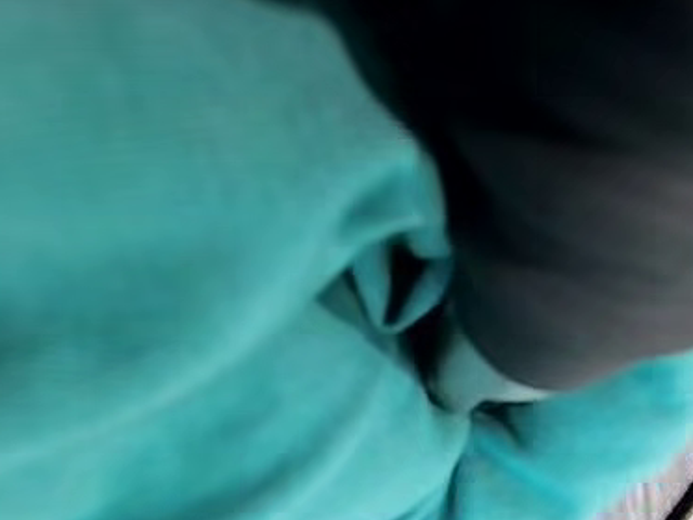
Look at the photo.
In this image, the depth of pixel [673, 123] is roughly 7 cm.
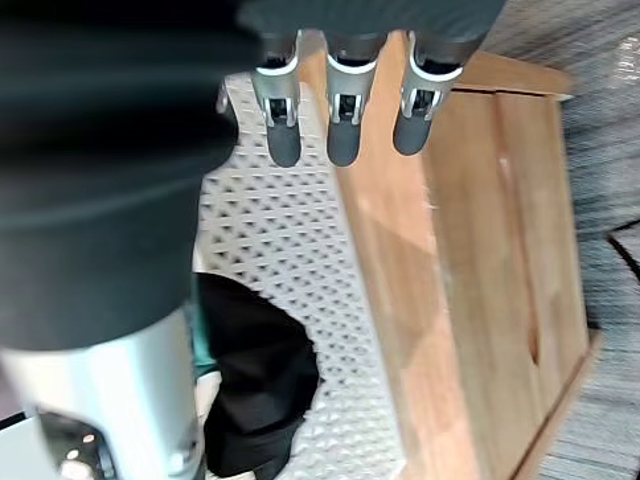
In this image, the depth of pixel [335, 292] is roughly 34 cm.
